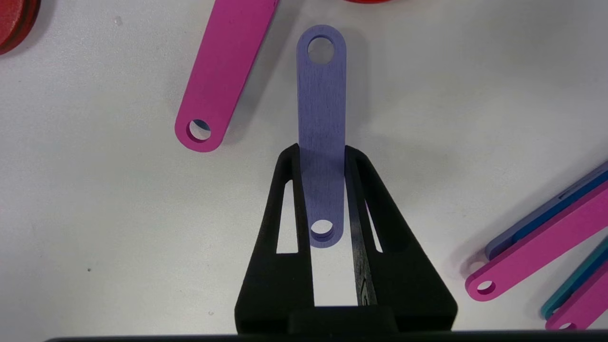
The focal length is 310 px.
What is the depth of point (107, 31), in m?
0.118
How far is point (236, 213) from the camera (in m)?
0.151
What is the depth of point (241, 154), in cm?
13.9
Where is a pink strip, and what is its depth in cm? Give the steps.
Position in the image: (241, 17)
Edges: (196, 58), (246, 79)
Apparent size = √((246 - 196)² + (79 - 58)²) = 54 px
Physical size ≈ 2.0 cm
Distance from the camera = focal length × physical size / apparent size = 310 × 2.0 / 54 = 11.5 cm
